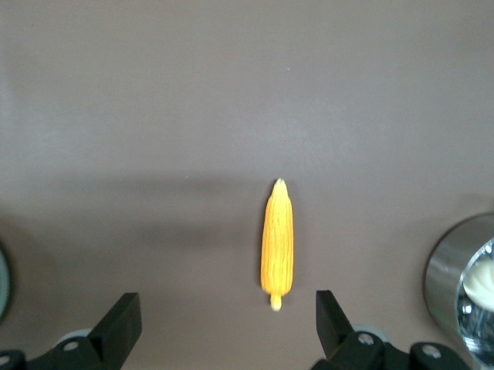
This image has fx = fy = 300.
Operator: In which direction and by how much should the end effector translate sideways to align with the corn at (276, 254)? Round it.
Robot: 6 centimeters to the right or so.
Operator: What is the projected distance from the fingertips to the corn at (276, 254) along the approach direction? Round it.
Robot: Roughly 28 centimeters.
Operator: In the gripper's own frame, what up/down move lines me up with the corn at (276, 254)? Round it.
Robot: You'd move 8 centimeters down.
